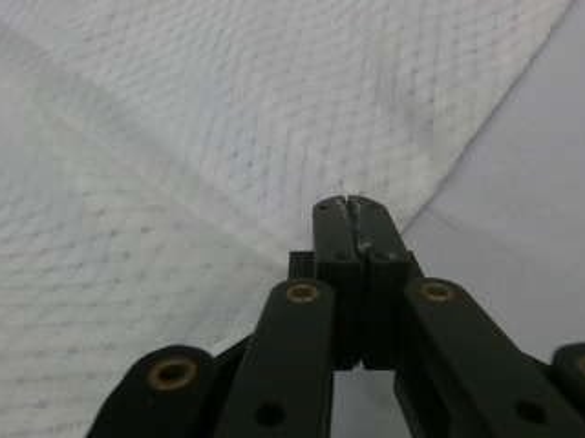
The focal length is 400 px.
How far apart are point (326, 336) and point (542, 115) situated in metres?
0.104

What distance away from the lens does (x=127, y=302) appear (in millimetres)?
123

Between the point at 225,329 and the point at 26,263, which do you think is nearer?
the point at 225,329

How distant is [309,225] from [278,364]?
0.059 m

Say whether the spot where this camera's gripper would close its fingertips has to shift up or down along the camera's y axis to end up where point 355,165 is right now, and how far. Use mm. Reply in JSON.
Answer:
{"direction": "up", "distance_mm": 23}

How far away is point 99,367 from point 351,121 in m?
0.107

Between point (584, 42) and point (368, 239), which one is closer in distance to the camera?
point (368, 239)

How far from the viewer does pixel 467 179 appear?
0.114 metres

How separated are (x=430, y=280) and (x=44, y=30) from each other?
0.665ft

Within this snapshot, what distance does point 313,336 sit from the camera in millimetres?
60

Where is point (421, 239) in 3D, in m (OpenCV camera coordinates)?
(0.037, 0.006, 0.111)

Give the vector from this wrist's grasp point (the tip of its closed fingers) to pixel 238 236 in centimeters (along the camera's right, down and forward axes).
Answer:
(-3.4, -0.1, 1.2)

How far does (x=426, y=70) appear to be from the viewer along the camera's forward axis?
0.132m

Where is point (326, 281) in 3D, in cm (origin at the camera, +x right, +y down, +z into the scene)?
(0.7, 1.2, 7.8)

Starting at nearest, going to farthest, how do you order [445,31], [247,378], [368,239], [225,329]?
[247,378], [368,239], [225,329], [445,31]

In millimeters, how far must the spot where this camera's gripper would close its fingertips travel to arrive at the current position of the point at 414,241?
18

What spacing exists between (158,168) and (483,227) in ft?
0.350

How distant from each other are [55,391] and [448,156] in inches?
5.28

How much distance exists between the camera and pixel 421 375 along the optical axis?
66 mm

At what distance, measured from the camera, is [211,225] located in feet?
0.417

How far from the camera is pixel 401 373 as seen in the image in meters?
0.075

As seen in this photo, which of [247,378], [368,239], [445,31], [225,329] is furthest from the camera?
[445,31]

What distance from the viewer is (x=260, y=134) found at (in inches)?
5.35

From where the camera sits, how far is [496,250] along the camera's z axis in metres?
0.105

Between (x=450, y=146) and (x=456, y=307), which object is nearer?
(x=456, y=307)

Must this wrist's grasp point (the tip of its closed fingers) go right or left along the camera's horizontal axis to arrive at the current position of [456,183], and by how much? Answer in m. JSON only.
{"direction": "right", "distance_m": 0.031}

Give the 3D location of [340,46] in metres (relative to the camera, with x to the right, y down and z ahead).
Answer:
(0.018, -0.063, 0.143)
